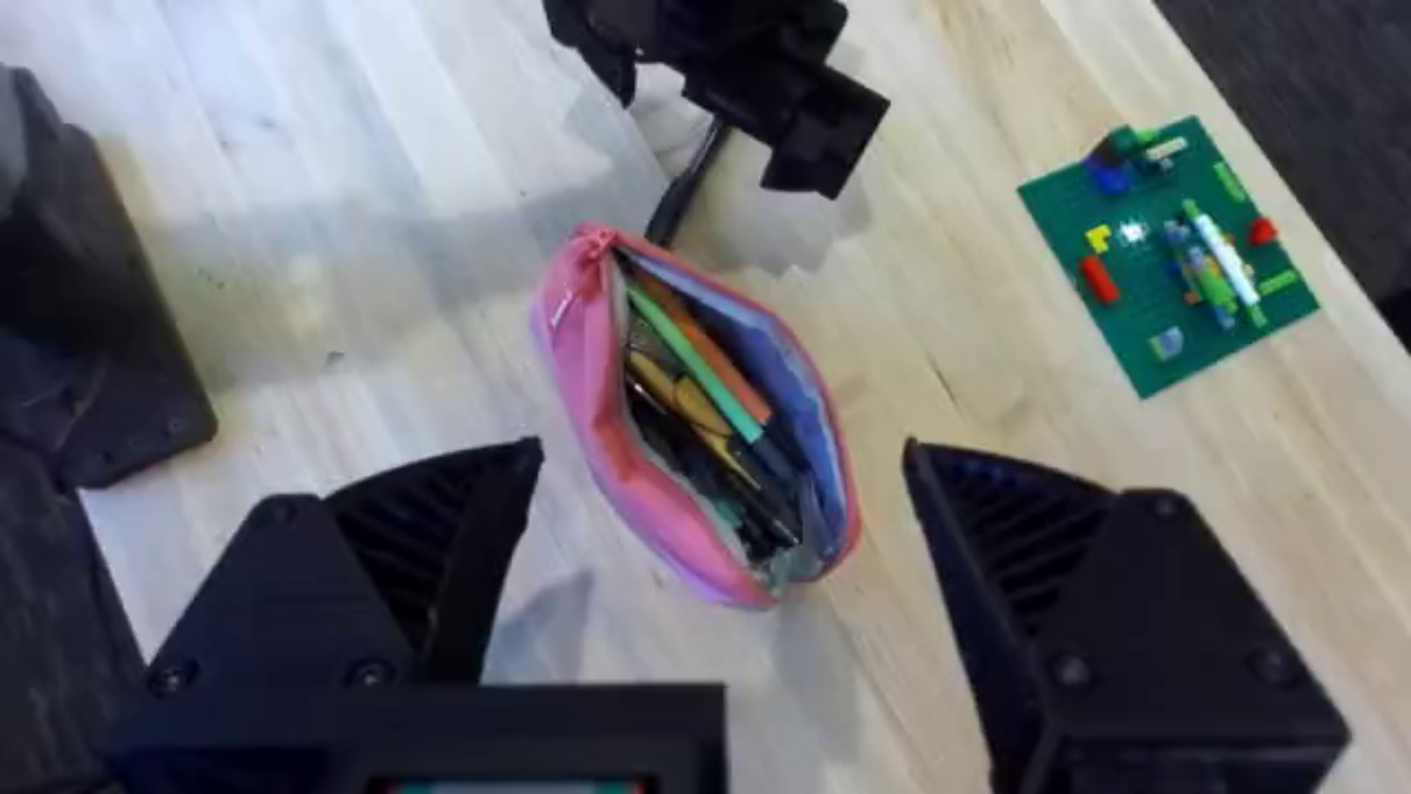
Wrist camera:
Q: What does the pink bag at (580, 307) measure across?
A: 0.115 m
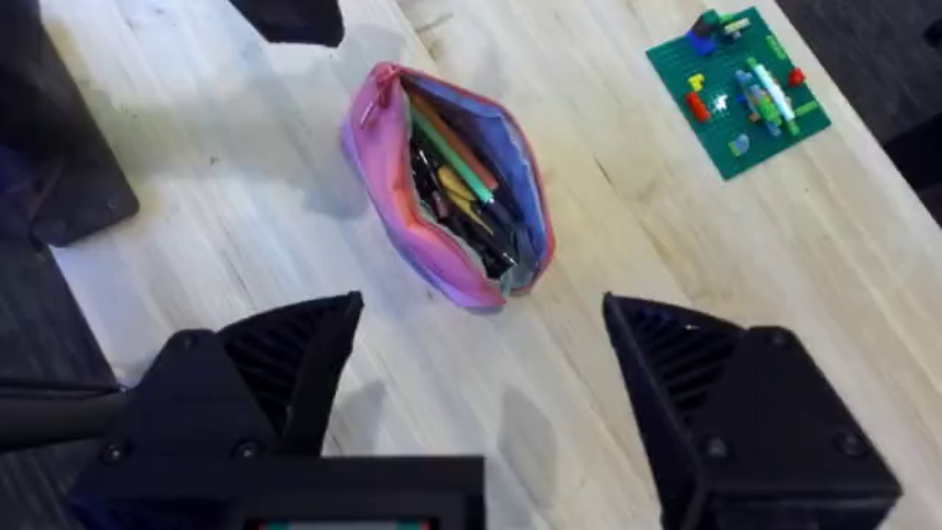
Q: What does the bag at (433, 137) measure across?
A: 0.126 m
